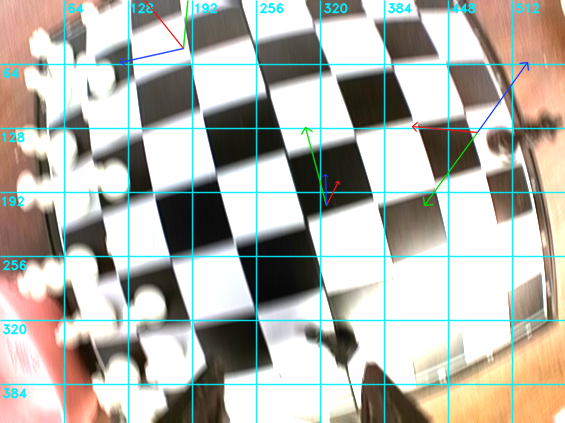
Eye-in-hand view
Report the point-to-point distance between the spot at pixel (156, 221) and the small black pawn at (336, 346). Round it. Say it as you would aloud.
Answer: ten centimetres
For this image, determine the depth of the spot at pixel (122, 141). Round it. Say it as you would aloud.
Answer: thirteen centimetres
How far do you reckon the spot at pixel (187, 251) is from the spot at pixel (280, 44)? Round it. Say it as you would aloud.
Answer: eleven centimetres
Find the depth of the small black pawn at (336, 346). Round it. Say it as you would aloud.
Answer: twelve centimetres
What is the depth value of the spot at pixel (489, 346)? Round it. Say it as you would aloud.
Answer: thirteen centimetres
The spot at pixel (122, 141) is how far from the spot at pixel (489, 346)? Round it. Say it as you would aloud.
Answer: twenty-two centimetres
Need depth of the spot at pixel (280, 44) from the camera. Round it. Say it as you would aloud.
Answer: thirteen centimetres
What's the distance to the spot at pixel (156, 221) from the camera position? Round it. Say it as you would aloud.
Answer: thirteen centimetres
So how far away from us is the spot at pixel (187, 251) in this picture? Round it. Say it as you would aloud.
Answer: thirteen centimetres
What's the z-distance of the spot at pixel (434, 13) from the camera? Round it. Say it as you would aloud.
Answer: thirteen centimetres
